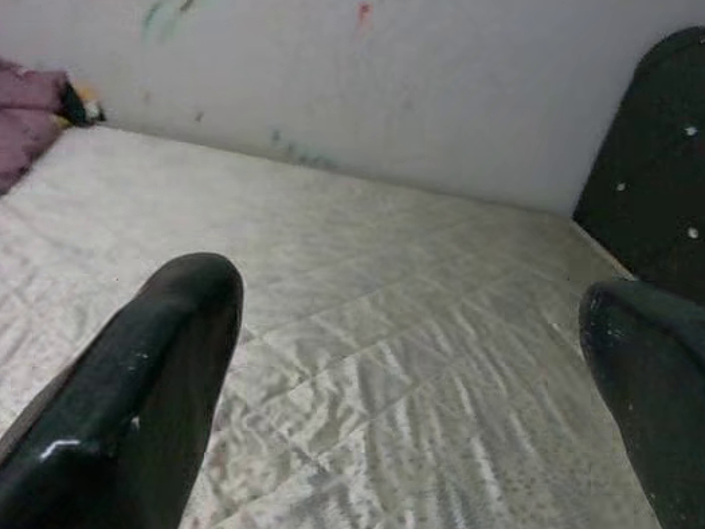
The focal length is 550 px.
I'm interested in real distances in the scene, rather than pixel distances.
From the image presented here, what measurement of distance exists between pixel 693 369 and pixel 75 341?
0.70 meters

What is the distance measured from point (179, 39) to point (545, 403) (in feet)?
3.55

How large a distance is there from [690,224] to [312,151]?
879mm

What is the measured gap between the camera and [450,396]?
2.370 feet

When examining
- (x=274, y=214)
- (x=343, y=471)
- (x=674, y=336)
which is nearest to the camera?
(x=674, y=336)

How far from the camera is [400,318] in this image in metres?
0.86

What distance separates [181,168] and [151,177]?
0.301ft

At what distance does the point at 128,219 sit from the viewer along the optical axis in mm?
937

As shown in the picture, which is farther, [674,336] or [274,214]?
[274,214]

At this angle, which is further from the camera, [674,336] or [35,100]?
[35,100]

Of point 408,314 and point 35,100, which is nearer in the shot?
point 408,314

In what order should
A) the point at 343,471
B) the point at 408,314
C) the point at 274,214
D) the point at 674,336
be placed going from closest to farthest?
the point at 674,336
the point at 343,471
the point at 408,314
the point at 274,214

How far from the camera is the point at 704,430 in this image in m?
0.07

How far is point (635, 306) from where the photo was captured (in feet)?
0.28

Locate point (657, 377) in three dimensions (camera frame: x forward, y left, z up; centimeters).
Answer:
(7.6, -4.4, -1.6)

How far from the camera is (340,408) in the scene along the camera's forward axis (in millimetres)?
655

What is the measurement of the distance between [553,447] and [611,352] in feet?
2.18

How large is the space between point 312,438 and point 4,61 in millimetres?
1133

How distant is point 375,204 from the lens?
1265 millimetres

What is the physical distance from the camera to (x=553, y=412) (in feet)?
2.44

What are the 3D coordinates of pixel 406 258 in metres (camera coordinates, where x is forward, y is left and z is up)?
(1.052, -0.104, 0.012)

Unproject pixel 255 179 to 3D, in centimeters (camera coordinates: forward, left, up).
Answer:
(122.3, 21.4, 19.0)

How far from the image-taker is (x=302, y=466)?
1.865ft
